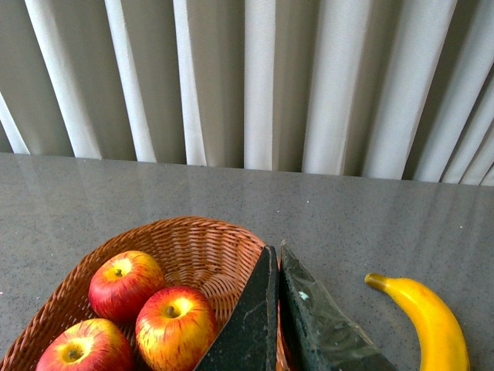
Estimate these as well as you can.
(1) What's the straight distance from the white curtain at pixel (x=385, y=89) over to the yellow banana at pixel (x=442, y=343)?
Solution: 440 millimeters.
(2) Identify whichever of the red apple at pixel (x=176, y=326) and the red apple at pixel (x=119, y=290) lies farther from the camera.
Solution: The red apple at pixel (x=119, y=290).
